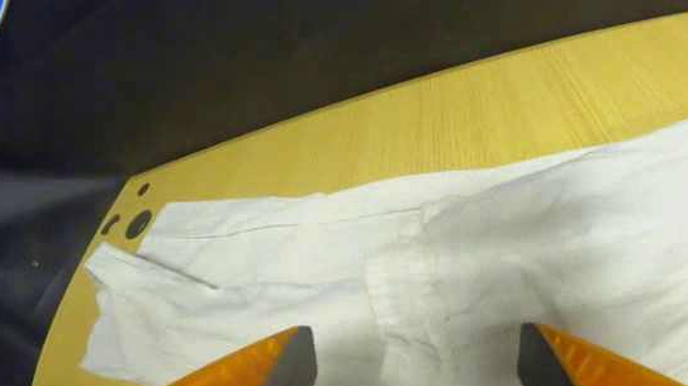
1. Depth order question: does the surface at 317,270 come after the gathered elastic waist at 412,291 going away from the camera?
Yes.
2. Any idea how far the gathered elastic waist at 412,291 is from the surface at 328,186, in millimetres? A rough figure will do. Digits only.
177
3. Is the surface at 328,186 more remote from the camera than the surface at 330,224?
Yes.
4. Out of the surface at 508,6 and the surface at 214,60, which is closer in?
surface at 508,6
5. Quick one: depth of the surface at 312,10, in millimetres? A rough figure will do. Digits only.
347
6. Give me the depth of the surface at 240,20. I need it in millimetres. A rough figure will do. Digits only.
357
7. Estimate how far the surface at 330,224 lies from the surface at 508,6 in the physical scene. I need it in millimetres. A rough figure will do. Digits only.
285
